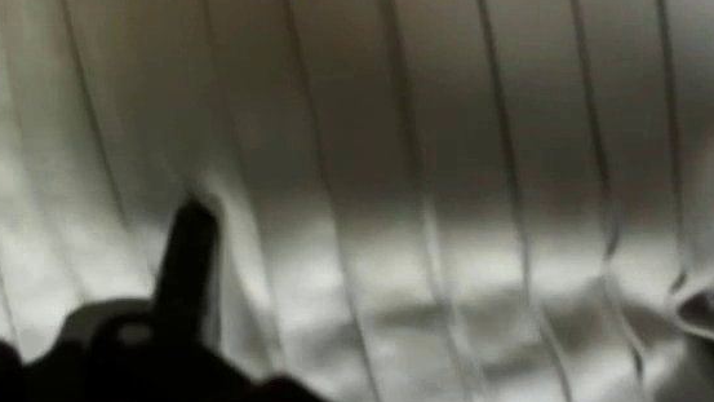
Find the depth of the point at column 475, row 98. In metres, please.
0.150 metres.

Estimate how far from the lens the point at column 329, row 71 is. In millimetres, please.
Its depth is about 152 millimetres.

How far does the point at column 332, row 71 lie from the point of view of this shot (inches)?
It's about 6.0 inches away.

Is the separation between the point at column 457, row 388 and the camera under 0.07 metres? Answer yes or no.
No

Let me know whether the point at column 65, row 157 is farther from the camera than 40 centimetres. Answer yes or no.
No

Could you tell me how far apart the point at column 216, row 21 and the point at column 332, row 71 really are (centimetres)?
~2.1 centimetres

